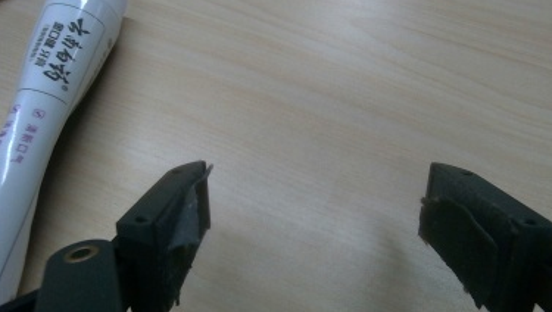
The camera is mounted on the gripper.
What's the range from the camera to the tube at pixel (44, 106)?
Roughly 11.3 centimeters.
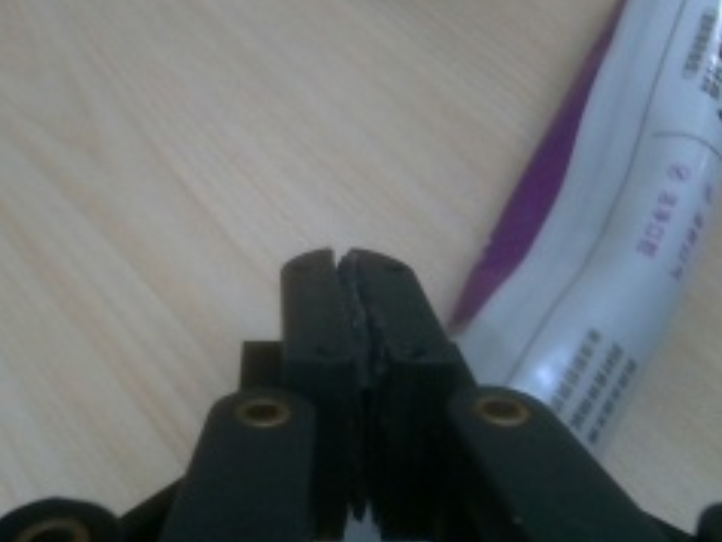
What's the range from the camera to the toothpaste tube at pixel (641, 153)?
Roughly 12.8 centimeters.
